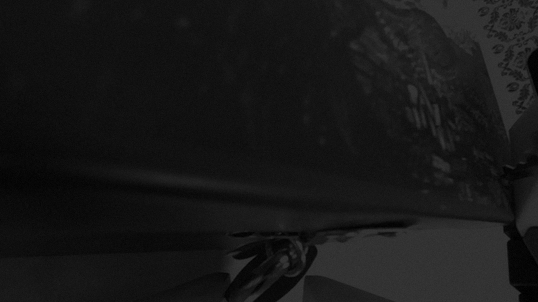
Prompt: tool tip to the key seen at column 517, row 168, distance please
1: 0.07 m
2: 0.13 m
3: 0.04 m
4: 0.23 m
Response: 1

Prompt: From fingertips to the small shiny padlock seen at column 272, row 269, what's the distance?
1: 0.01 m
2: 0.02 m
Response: 2

